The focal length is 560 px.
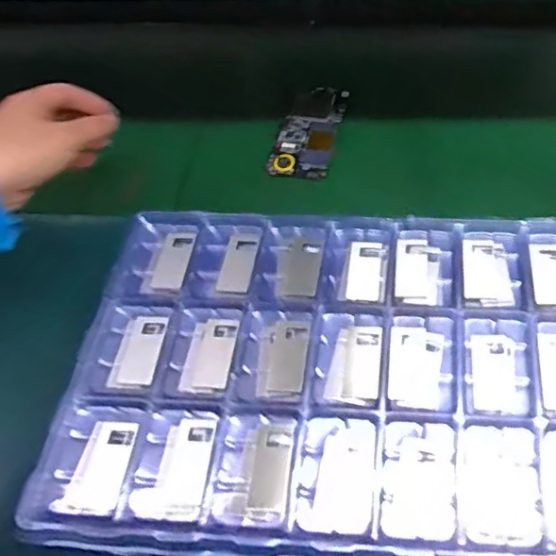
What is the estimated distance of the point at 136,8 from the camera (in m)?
0.688

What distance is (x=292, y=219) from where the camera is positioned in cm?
42.5

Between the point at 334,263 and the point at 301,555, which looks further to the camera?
the point at 334,263

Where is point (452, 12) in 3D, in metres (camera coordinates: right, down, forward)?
(0.229, -0.351, 0.668)

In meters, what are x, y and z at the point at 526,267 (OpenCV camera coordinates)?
(0.171, -0.005, 0.366)

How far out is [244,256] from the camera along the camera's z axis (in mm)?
417

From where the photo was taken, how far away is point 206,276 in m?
0.419

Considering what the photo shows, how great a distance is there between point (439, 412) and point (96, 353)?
0.726 feet

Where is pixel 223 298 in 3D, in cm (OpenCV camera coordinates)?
(-3.4, 1.1, 40.6)

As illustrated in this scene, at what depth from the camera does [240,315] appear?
15.69 inches

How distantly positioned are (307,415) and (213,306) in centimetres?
9.8

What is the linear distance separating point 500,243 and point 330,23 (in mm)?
454

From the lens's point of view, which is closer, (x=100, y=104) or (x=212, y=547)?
(x=212, y=547)

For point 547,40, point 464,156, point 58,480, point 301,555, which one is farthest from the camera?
point 547,40

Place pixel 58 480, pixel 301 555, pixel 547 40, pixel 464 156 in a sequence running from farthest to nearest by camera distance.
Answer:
pixel 547 40 > pixel 464 156 > pixel 58 480 > pixel 301 555

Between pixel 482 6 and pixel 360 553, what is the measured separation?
2.099ft

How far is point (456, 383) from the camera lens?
0.348 meters

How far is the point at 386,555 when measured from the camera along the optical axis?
325 millimetres

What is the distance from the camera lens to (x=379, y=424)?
0.348m

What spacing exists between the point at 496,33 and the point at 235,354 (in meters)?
0.561

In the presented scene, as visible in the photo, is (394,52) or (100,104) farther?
(394,52)

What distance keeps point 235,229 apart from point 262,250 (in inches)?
1.08

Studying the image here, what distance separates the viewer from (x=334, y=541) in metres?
0.336
